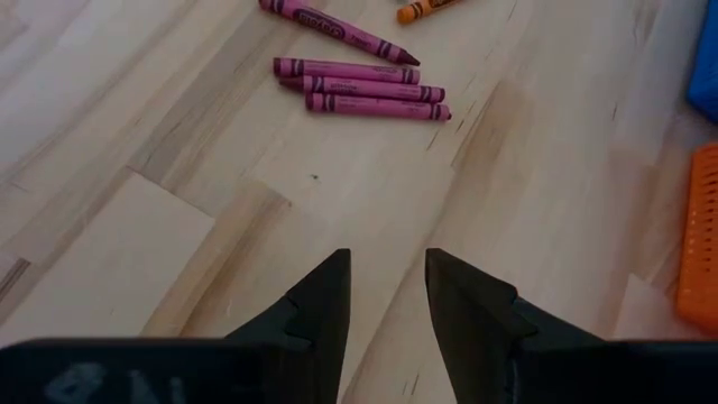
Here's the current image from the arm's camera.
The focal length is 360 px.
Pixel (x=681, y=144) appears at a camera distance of 27.0 cm.
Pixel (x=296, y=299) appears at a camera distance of 7.2 cm.
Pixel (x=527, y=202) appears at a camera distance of 22.0 cm.
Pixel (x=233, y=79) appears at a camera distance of 18.0 cm.
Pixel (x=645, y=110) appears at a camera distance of 26.5 cm.
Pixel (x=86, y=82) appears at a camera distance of 16.0 cm.
